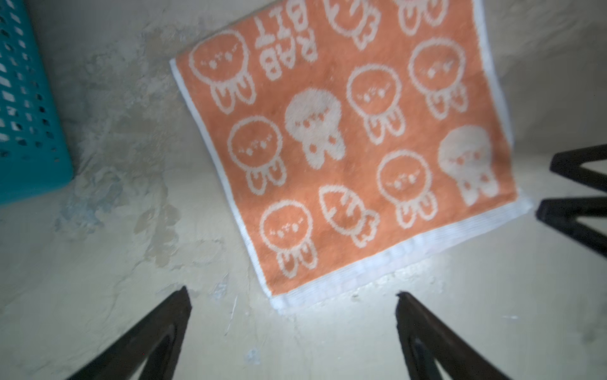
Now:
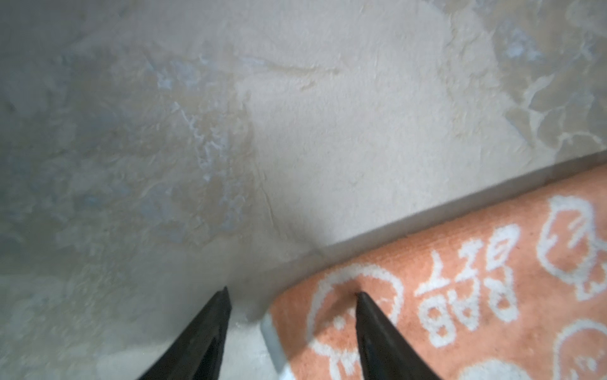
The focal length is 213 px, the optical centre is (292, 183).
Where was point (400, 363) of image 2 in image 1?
on the gripper
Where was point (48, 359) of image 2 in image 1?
[144, 173]
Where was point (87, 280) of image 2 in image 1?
[158, 134]
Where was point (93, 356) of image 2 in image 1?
[162, 171]
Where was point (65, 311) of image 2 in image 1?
[149, 149]
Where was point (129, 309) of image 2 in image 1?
[176, 148]
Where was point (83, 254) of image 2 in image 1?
[155, 122]
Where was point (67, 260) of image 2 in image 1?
[149, 125]
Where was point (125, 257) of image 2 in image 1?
[173, 122]
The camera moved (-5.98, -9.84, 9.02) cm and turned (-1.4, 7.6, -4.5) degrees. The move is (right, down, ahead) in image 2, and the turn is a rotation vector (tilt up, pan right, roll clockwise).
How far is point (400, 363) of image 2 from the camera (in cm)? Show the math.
Same point in image 1: it moves with the camera, so can't triangulate
Estimated depth ≈ 6.1 cm
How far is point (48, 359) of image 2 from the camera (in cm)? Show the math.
Same point in image 1: (144, 173)
Lens distortion: small, but non-square pixels can throw off triangulation
Estimated depth ≈ 9.3 cm
